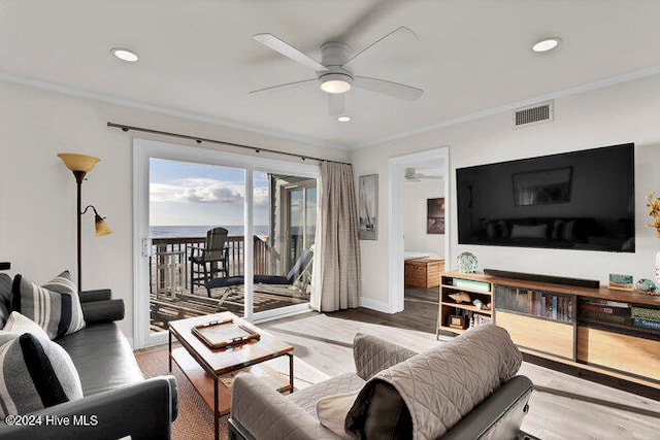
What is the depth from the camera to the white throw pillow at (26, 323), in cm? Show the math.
Edge pixels: (2, 330), (50, 339)
Actual size across the view ≈ 26.2 cm
Size in the image = √((50 − 2)² + (339 − 330)²) = 49 px
Focal length ≈ 320 px
Depth = focal length × actual size / size in the image = 320 × 26.2 / 49 = 171.1 cm
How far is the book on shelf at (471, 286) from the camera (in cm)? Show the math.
Edge pixels: (452, 283), (490, 288)
Actual size across the view ≈ 38.6 cm
Size in the image = √((490 − 452)² + (288 − 283)²) = 38 px
Depth = focal length × actual size / size in the image = 320 × 38.6 / 38 = 325.1 cm
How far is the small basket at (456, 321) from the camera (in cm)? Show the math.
Edge pixels: (447, 322), (467, 322)
Actual size across the view ≈ 20.2 cm
Size in the image = 467 − 447 = 20 px
Depth = focal length × actual size / size in the image = 320 × 20.2 / 20 = 323.2 cm
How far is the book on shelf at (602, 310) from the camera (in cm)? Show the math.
Edge pixels: (579, 308), (630, 310)
Actual size across the view ≈ 39.1 cm
Size in the image = √((630 − 579)² + (310 − 308)²) = 51 px
Depth = focal length × actual size / size in the image = 320 × 39.1 / 51 = 245.3 cm
